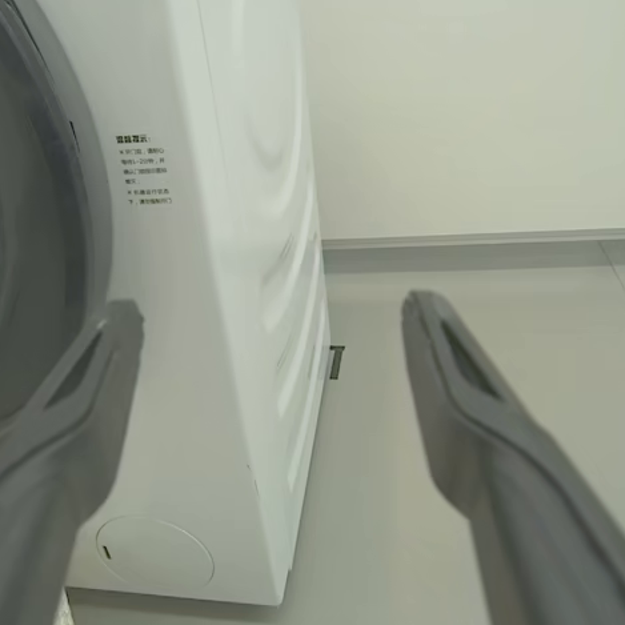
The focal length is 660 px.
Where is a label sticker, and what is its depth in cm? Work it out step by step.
Location: (144, 163)
Endpoints: (139, 134), (148, 205)
Span in pixels = √((148 − 139)² + (205 − 134)²) = 72 px
Actual span ≈ 4.6 cm
Distance from the camera = focal length × actual span / span in pixels = 660 × 4.6 / 72 = 42.2 cm
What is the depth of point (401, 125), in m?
1.013
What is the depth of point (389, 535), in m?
0.672
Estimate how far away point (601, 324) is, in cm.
96.4
